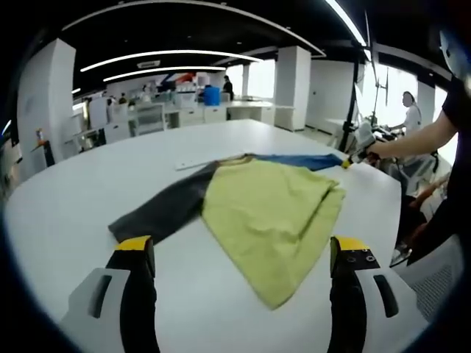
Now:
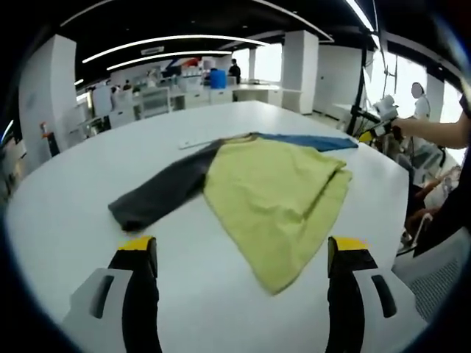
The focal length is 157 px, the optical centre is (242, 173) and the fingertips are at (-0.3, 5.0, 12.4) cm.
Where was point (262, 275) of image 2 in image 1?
[260, 292]
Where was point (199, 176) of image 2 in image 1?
[197, 200]
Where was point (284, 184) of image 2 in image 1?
[279, 206]
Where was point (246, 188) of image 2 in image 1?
[243, 211]
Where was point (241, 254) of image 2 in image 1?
[239, 273]
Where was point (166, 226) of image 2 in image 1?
[165, 249]
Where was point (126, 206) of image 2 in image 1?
[126, 227]
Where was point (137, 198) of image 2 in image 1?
[137, 220]
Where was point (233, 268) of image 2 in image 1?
[232, 286]
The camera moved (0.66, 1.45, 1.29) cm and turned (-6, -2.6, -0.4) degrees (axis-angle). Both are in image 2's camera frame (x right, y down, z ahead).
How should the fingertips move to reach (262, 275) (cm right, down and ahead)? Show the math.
In image 1: (260, 292)
Lens distortion: too large to triangulate
Estimated depth ≈ 16.8 cm
Right of the camera ≈ 2.6 cm
Down from the camera ≈ 13.1 cm
From the fingertips = (right, down, depth) − fingertips = (2.6, 13.1, 16.8) − (-0.3, 5.0, 12.4) = (2.9, 8.1, 4.4) cm
If I closed now, would that point be between the fingertips? no
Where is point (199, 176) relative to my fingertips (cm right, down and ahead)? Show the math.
In image 1: (197, 200)
Lens distortion: small
Corrected for the turn = (197, 200) rotated by (6, 2.6, 0.4) degrees = (205, 183)
Shift in y = 183 − 176 = 7 px, too small to triangulate
Estimated depth ≈ 30.5 cm
Right of the camera = (x − centre x) × depth / focal length = (199 − 242) × 30.5 / 157 = -8.4 cm
Down from the camera = (y − centre y) × depth / focal length = (176 − 173) × 30.5 / 157 = 0.6 cm
From the fingertips = (right, down, depth) − fingertips = (-8.4, 0.6, 30.5) − (-0.3, 5.0, 12.4) = (-8.1, -4.4, 18.1) cm
If I closed now, would that point be between the fingertips? no
